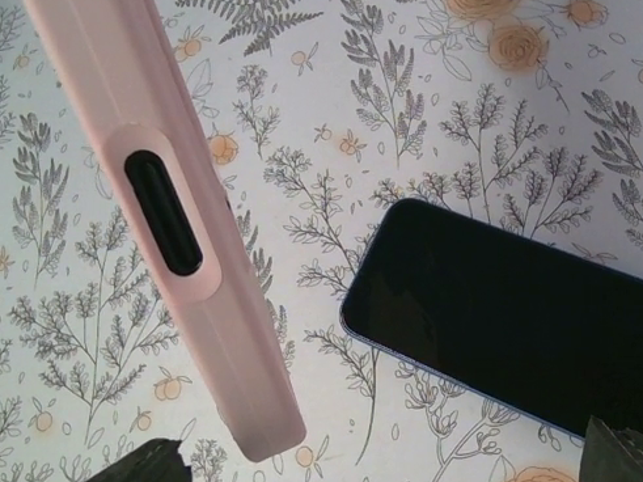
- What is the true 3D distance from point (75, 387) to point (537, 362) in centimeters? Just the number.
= 22
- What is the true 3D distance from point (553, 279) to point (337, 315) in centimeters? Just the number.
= 10
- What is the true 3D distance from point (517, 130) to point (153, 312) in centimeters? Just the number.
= 20
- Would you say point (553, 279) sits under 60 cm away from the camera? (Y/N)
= Y
